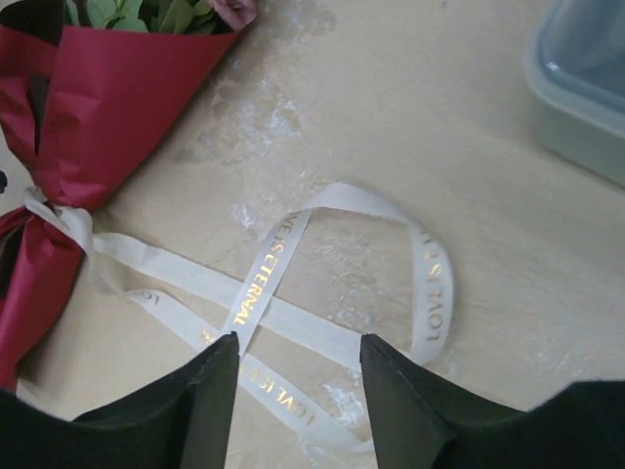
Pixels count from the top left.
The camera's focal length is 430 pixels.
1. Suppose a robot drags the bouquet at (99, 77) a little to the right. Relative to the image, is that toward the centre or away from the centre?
toward the centre
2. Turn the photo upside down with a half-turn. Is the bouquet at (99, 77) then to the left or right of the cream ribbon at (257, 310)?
right
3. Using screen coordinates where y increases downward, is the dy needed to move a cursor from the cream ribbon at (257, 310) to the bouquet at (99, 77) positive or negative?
negative
